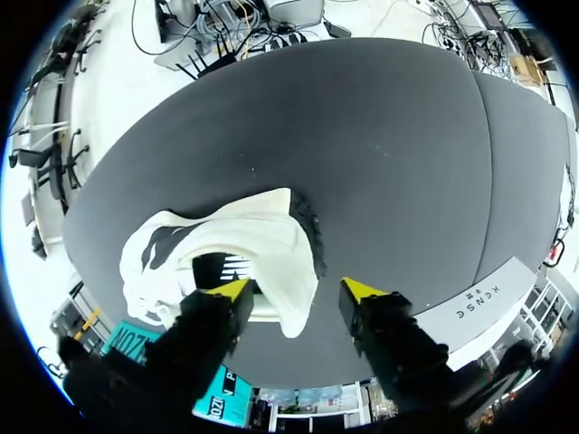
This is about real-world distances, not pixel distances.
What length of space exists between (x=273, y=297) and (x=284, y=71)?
187 mm

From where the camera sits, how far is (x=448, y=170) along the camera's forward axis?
164mm

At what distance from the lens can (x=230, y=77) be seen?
0.15m

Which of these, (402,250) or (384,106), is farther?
(402,250)

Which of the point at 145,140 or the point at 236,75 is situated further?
the point at 145,140

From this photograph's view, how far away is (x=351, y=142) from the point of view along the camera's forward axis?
16.6cm

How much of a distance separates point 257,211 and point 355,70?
16.7cm

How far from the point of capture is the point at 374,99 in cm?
14.9

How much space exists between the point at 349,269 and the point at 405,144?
0.15 meters

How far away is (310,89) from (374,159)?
9.1 cm

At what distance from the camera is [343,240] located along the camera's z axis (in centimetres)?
19.9

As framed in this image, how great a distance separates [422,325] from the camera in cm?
21.6

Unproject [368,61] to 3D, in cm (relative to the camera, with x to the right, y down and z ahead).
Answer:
(7.5, -15.2, 13.4)

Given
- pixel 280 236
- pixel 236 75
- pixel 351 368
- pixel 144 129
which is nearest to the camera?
pixel 280 236

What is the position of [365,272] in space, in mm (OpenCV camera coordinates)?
(88, 73, 213)

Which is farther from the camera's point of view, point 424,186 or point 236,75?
point 424,186

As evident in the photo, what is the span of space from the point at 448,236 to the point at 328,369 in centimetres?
35.9

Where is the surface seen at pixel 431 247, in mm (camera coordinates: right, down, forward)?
(178, 44, 197)

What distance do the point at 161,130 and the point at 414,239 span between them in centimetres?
32.8

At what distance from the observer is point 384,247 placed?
20.0 cm

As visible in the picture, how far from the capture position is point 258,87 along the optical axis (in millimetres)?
152

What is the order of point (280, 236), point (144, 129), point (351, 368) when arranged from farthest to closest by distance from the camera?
point (351, 368) → point (144, 129) → point (280, 236)

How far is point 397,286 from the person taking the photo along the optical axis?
21.9cm
